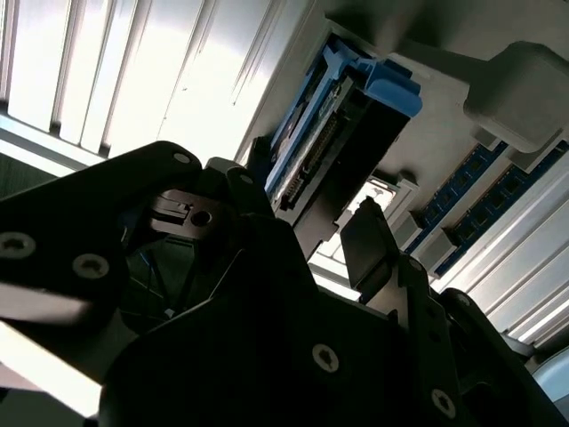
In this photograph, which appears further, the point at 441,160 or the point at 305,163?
the point at 441,160

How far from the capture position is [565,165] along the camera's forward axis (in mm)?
282

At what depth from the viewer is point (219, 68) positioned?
0.830 ft

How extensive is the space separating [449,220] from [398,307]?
0.23 m

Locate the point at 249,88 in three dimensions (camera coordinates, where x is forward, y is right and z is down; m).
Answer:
(0.259, -0.025, -0.091)

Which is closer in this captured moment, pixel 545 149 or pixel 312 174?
pixel 312 174

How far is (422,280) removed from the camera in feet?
0.37

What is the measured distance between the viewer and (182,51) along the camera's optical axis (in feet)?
0.81

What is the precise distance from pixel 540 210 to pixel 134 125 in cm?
35.0

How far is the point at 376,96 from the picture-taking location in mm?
103

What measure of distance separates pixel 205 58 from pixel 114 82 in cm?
7.3

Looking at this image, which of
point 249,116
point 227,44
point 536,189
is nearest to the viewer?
point 227,44

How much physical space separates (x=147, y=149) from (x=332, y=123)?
5.8 cm

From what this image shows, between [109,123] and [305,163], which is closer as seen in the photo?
[305,163]

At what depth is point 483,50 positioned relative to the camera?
9.29 inches

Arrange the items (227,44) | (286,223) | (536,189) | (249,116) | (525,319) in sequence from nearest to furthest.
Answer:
(286,223) → (227,44) → (249,116) → (536,189) → (525,319)

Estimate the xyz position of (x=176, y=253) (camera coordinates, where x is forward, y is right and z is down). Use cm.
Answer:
(135.8, -41.3, 15.9)

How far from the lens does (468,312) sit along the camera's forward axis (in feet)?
0.37

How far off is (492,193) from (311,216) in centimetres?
21.8

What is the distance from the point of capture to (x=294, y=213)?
0.13 meters

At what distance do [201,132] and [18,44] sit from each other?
140 mm

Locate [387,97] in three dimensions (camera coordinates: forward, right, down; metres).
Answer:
(0.103, 0.031, -0.034)

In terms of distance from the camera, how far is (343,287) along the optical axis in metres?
0.35
